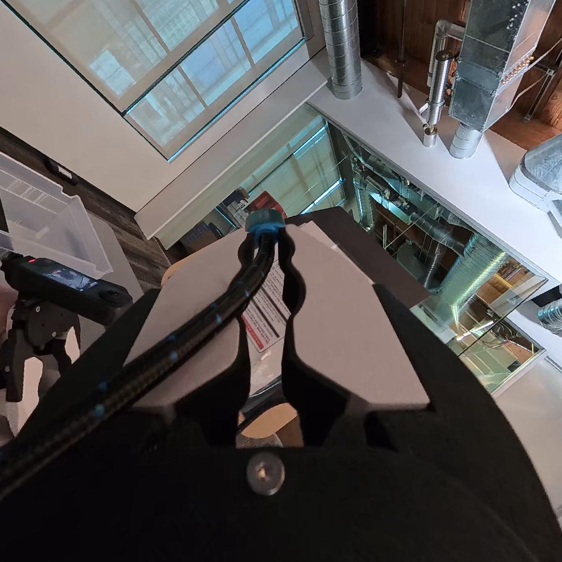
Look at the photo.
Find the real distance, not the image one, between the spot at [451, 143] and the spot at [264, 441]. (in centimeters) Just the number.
302.1
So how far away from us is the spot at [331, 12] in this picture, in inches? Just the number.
98.3
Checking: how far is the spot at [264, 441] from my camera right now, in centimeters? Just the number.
277.2
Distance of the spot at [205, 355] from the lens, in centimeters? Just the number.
7.6
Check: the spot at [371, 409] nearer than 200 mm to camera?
Yes.
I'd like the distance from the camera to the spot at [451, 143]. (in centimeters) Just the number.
278.0
